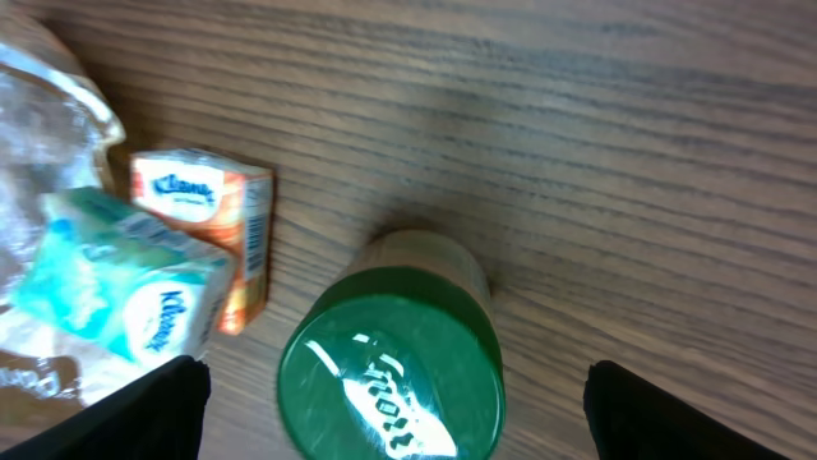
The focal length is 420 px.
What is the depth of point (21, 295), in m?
0.157
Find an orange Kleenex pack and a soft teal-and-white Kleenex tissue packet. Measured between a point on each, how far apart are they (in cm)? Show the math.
Orange Kleenex pack: pixel (208, 192), depth ≈ 17.3 cm
Soft teal-and-white Kleenex tissue packet: pixel (125, 283), depth ≈ 14.8 cm
Gap in the image plane ≈ 3.9 cm
Depth gap = 17.3 - 14.8 = 2.5 cm
Total distance = √(gap in the image plane² + depth gap²) = √(3.9² + 2.5²) = 4.6 cm
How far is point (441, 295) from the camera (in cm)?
11.4
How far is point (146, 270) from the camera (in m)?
0.148
